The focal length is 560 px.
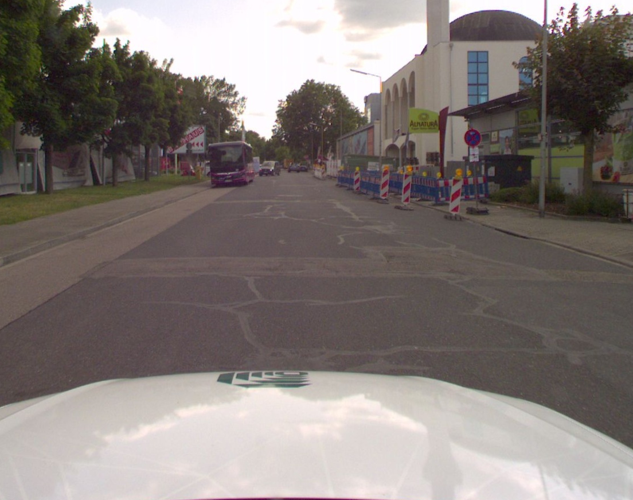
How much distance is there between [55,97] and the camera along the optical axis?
20.2m

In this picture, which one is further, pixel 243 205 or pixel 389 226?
pixel 243 205

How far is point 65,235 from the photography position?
1188 centimetres

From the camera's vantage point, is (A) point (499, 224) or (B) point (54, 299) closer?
(B) point (54, 299)

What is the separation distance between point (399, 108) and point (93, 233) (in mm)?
61027

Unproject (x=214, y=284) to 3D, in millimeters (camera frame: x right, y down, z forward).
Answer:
(-1340, 418, 7170)

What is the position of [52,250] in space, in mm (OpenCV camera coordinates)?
(-5277, 24, 10655)

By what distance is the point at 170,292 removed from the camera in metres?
6.76

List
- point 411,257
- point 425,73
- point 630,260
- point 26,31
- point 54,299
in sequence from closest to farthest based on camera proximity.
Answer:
point 54,299, point 411,257, point 630,260, point 26,31, point 425,73

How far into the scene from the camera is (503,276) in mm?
8149

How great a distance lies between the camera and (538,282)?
7.85 meters

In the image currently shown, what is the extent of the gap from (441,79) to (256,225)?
38152mm

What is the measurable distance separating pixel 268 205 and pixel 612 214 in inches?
410

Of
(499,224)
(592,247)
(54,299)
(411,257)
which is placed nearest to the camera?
(54,299)

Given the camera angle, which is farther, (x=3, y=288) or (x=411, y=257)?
(x=411, y=257)

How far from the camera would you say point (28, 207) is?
17499 millimetres

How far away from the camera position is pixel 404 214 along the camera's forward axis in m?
17.8

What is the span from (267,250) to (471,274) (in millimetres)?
3472

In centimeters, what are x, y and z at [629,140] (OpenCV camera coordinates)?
(1157, -418, 2188)

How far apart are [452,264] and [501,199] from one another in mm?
14659

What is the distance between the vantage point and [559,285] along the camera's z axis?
25.3ft

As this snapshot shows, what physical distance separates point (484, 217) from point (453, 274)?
10127 millimetres

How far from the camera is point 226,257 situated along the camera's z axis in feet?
30.2
